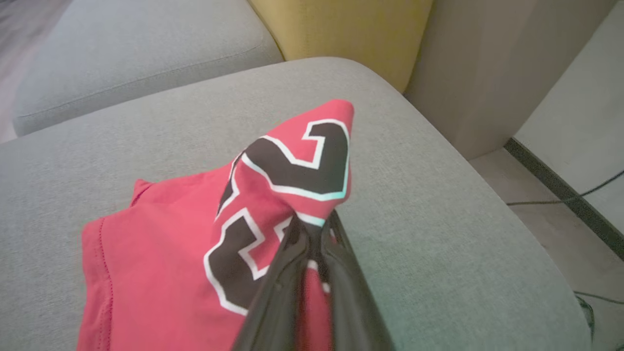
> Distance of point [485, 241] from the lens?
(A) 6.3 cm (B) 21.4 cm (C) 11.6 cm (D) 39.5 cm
(B) 21.4 cm
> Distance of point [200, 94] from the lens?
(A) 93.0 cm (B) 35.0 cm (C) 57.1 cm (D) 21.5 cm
(B) 35.0 cm
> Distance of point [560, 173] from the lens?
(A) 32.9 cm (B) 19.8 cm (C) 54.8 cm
(C) 54.8 cm
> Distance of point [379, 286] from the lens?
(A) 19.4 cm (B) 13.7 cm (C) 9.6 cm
(A) 19.4 cm
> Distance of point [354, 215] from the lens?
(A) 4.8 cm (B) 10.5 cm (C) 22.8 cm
(C) 22.8 cm
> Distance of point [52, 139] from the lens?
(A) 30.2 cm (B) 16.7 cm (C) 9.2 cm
(A) 30.2 cm
